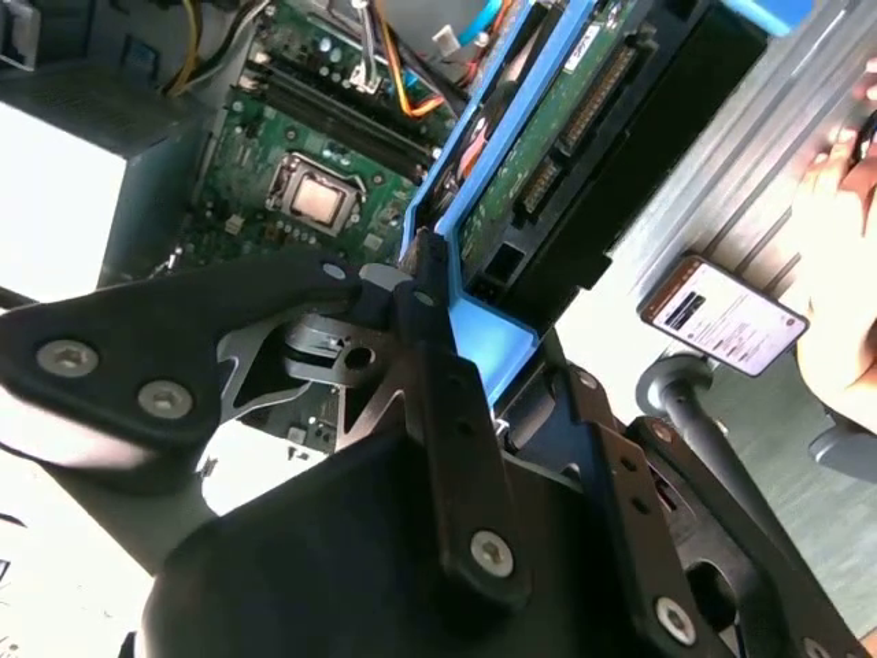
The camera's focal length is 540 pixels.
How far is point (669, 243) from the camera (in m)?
0.49
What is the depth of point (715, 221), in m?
0.48
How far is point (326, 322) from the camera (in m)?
0.11
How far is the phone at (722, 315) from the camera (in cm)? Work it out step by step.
Actual span ≈ 7.8 cm
Edge pixels: (701, 352), (742, 283)
Span in the image = √((742 − 701)² + (352 − 283)²) = 80 px
Depth = focal length × actual span ÷ span in the image = 540 × 7.8 ÷ 80 = 52.6 cm
